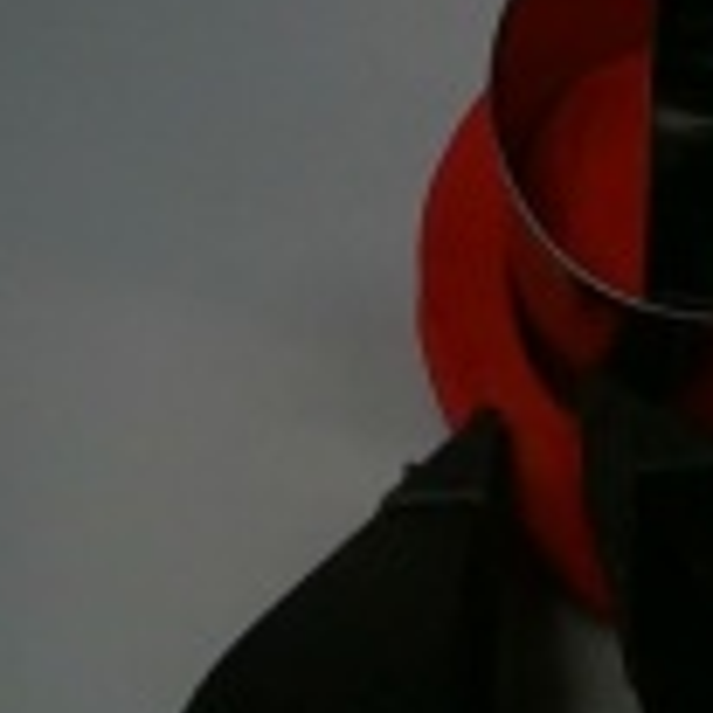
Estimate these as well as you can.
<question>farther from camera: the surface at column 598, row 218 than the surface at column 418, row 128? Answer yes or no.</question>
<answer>No</answer>
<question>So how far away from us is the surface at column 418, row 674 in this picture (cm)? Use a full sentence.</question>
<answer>The surface at column 418, row 674 has a depth from the camera of 8.8 cm.</answer>
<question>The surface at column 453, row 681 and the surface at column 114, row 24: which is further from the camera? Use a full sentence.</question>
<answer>Between the surface at column 453, row 681 and the surface at column 114, row 24, the more distant from the lens is the surface at column 114, row 24.</answer>
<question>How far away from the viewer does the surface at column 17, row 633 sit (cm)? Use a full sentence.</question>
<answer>The picture puts the surface at column 17, row 633 at a depth of 15.8 cm.</answer>
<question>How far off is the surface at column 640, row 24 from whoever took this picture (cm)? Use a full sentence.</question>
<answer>The surface at column 640, row 24 lies at roughly 14.7 cm from the camera.</answer>
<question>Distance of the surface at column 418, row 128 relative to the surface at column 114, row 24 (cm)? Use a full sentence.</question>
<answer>Taking depth into account, the surface at column 114, row 24 and the surface at column 418, row 128 are 5.9 cm apart.</answer>
